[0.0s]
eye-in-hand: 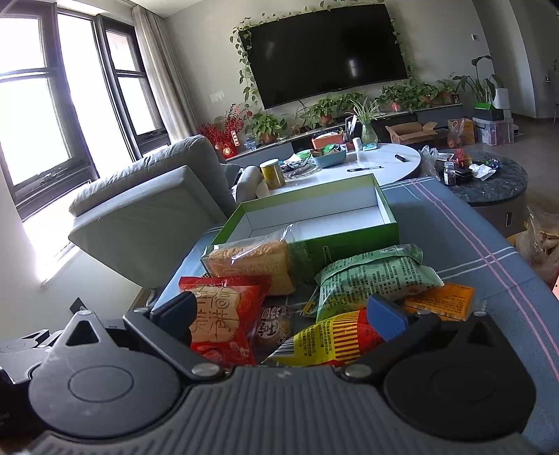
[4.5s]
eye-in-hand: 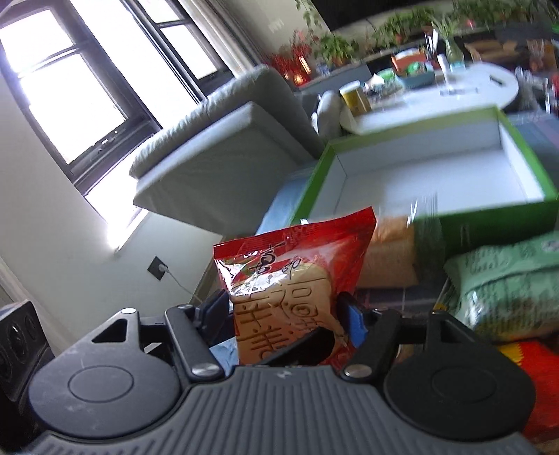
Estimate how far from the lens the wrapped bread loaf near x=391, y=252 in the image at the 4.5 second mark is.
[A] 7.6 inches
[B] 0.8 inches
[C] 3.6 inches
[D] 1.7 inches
A
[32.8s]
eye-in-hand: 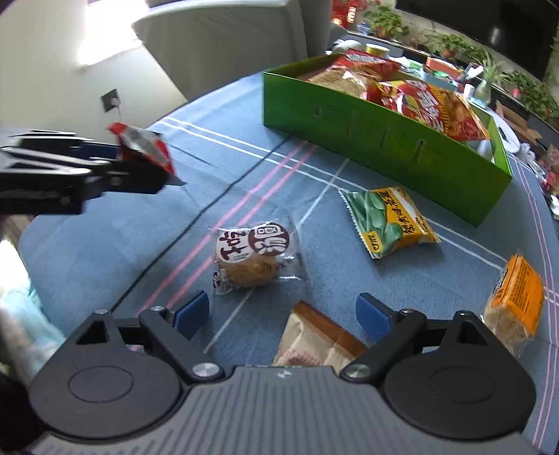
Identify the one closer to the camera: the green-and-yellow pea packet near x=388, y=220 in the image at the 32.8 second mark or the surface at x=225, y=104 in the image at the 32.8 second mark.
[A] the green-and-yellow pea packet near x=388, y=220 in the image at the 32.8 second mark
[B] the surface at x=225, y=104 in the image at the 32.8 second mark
A
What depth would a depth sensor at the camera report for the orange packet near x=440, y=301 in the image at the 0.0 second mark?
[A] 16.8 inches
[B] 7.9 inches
B
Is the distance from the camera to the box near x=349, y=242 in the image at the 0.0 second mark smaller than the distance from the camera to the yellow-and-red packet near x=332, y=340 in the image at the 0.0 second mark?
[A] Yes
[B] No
B
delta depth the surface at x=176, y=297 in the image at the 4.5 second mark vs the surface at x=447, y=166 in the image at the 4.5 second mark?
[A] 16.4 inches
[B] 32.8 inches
B
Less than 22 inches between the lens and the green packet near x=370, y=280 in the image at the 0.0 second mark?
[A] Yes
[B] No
A
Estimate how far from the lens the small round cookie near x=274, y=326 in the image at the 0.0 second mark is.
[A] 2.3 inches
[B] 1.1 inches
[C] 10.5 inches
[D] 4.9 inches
C
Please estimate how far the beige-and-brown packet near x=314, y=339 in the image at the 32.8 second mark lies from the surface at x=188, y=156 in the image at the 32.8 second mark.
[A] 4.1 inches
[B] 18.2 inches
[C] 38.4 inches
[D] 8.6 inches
D
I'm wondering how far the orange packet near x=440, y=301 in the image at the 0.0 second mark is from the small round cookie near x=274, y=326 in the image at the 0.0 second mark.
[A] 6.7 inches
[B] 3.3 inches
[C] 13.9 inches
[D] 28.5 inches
A
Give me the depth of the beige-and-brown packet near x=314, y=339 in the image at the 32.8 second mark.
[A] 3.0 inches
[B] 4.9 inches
B
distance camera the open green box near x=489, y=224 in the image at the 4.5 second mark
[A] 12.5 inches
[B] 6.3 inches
B
